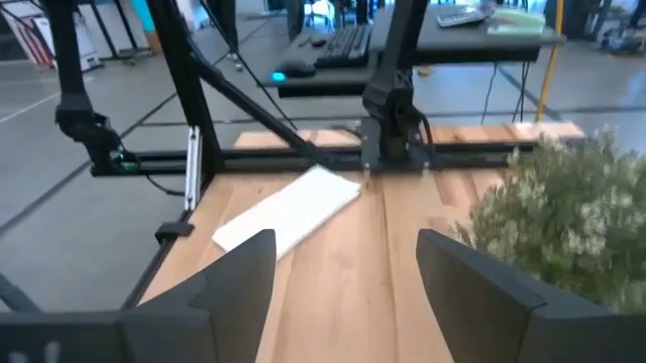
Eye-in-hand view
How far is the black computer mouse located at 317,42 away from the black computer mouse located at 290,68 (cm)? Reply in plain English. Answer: The Euclidean distance from the black computer mouse located at 317,42 to the black computer mouse located at 290,68 measures 32.8 cm.
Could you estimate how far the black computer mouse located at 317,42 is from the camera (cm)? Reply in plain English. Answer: From the lens, the black computer mouse located at 317,42 is about 120.0 cm away.
